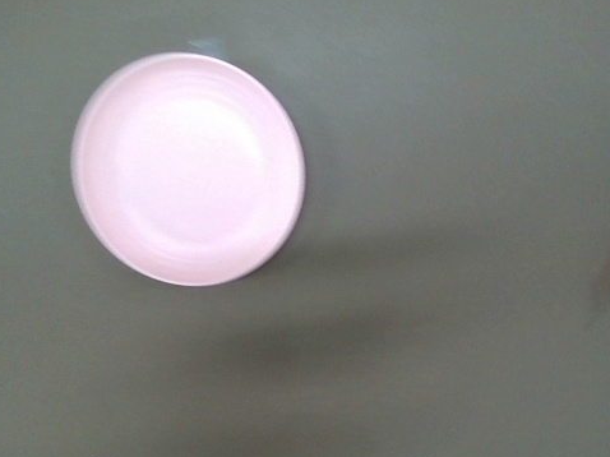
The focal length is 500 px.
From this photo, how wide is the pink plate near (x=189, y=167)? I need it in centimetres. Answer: 20.1 cm.
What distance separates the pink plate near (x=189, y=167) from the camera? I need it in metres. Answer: 0.445 m.
